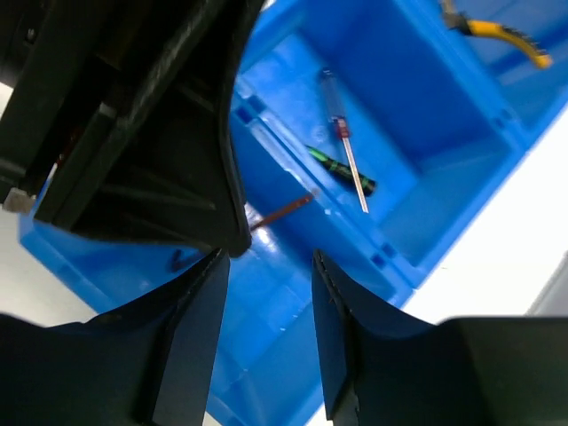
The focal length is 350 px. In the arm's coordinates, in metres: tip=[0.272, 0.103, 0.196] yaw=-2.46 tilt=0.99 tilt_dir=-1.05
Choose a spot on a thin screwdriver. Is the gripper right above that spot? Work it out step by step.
Thin screwdriver: at (339, 127)
Spot straight below the gripper: (229, 251)
Offset right in the image ≈ 0.102 m
Offset up in the image ≈ 0.121 m
Image right, in the arm's axes = (cos(yaw), sin(yaw)) = (cos(-2.46), sin(-2.46)) = (-0.777, -0.630)
Image up, in the arm's axes = (-sin(yaw), cos(yaw)) = (0.630, -0.777)
Move = offset right × image right + offset up × image up = 0.102 × (-0.777, -0.630) + 0.121 × (0.630, -0.777) = (-0.003, -0.158) m
Goal = tip + move = (0.272, 0.103) + (-0.003, -0.158) = (0.269, -0.055) m
Distance to move = √((-0.003)² + (-0.158)²) = 0.158 m
Lined up (within 0.02 m)? 0.158 ≥ 0.02, so no
